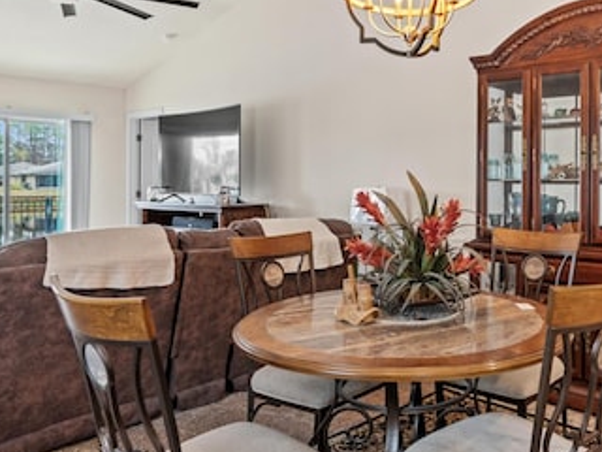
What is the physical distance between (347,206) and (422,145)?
3.50 feet

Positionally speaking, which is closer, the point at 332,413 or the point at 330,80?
the point at 332,413

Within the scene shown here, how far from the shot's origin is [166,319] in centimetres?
321

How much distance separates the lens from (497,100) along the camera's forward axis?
11.1 ft

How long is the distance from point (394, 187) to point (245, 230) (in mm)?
1679

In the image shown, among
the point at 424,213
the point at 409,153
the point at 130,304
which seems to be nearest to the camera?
the point at 130,304

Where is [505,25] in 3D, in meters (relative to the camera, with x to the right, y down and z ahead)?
(1.42, -1.41, 3.88)

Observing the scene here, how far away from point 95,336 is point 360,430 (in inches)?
72.4

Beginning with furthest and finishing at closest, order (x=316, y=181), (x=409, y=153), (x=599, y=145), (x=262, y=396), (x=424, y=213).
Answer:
(x=316, y=181), (x=409, y=153), (x=599, y=145), (x=262, y=396), (x=424, y=213)

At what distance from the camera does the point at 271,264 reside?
9.15 ft

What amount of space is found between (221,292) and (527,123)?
1.96 meters

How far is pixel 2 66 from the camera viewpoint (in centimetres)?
732

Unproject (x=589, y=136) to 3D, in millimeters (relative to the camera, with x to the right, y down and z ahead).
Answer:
(1551, -482, 2920)

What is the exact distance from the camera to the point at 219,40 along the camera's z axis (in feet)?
22.1

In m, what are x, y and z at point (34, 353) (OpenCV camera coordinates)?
(-1.13, 0.55, 2.91)

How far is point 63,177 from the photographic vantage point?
8.17m

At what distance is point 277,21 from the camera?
5.91 meters

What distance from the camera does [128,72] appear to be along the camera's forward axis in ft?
25.8

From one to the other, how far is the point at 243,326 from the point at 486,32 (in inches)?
118

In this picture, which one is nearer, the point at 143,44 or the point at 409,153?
the point at 409,153

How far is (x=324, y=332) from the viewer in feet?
6.27

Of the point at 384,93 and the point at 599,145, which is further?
the point at 384,93

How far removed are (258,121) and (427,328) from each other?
15.2 ft
